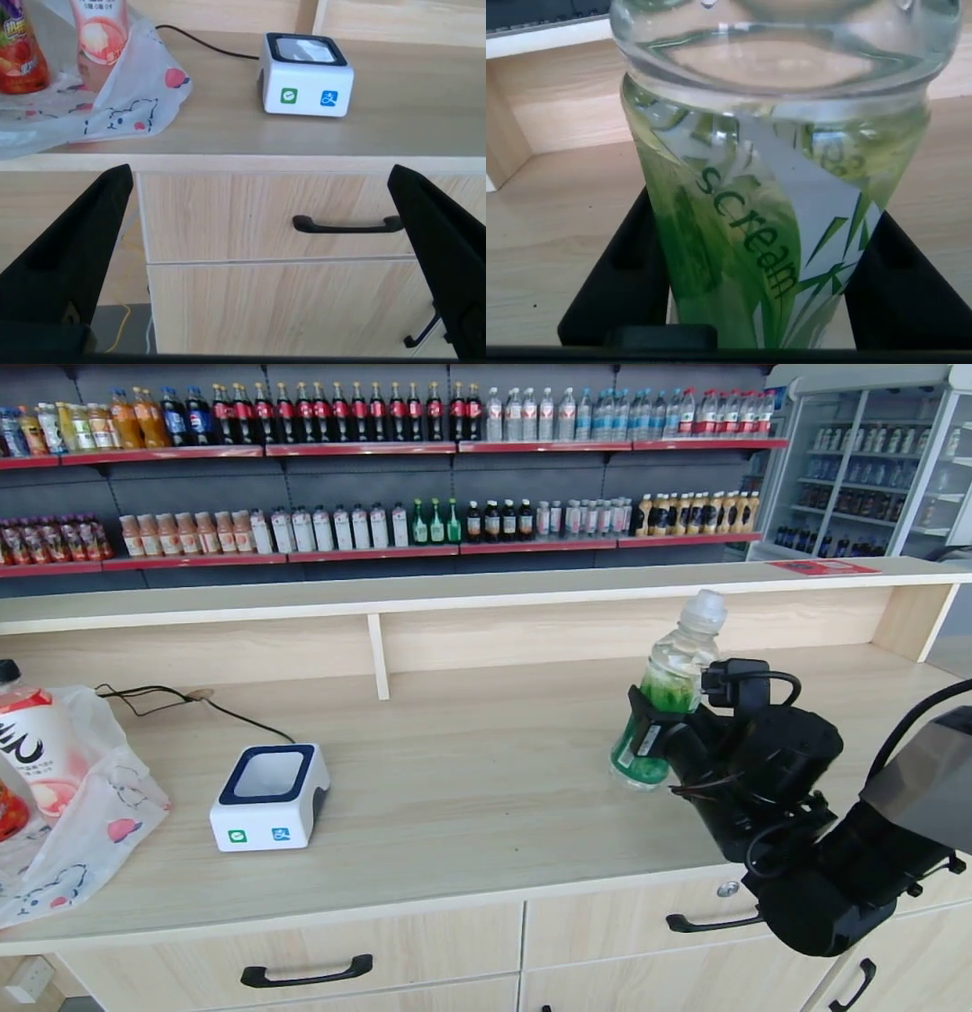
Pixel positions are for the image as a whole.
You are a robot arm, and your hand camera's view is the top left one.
- If I'm looking through this camera, how far away is point (195, 271) in cm? Format: JSON
- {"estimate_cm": 40.7}
- Is point (234, 48) out past 40 centimetres from the camera? Format: JSON
- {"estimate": true}
- How far off is point (234, 48) from point (195, 271) in cm? Format: JSON
- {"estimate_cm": 42.5}
- Of point (402, 86) and the bag at pixel (122, 106), is the latter farther from the camera? Format: JSON
- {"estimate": false}
- how far the bag at pixel (122, 106) from point (366, 104)
Answer in cm. Format: JSON
- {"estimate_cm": 30.6}
- Does point (225, 61) lie farther from the camera than point (366, 104)? Format: JSON
- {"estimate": true}
- Compute the depth of point (263, 149) in camera coordinates. Answer in cm. Format: JSON
- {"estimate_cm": 32.4}
- Estimate the distance from the camera to point (316, 214). Answer in cm. Format: JSON
- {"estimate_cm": 37.2}
